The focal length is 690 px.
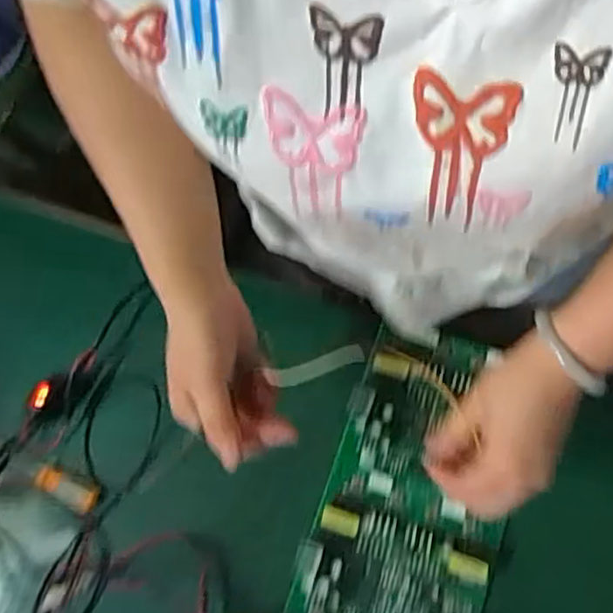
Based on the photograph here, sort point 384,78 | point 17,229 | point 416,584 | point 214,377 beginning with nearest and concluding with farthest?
point 384,78
point 214,377
point 416,584
point 17,229

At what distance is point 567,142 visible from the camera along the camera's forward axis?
24.7cm

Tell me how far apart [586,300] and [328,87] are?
0.24m

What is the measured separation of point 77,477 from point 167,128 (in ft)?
1.03

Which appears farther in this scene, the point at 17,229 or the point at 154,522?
the point at 17,229

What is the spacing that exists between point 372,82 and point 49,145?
0.58 metres

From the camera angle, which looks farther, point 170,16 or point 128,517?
point 128,517

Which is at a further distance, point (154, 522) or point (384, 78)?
point (154, 522)

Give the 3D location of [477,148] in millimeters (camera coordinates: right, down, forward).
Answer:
(67, -62, 262)

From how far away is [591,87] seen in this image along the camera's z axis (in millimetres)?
229

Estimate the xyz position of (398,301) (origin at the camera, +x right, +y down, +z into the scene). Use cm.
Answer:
(7.0, -0.4, 51.2)

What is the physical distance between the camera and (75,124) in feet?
1.46

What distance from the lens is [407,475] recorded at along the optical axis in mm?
581

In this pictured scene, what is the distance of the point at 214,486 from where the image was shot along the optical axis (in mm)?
607

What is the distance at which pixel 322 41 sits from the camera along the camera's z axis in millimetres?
259

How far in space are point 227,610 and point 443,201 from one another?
42.5 cm

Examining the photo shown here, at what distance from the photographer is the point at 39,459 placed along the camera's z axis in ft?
2.02

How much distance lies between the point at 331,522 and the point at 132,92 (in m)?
0.36

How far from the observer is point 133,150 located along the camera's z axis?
45.0cm

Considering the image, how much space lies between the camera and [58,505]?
613mm

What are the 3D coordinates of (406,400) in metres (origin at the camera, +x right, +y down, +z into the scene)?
(0.088, 0.080, 0.588)

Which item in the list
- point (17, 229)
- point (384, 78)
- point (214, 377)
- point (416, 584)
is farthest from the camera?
point (17, 229)

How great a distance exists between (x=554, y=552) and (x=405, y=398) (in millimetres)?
179
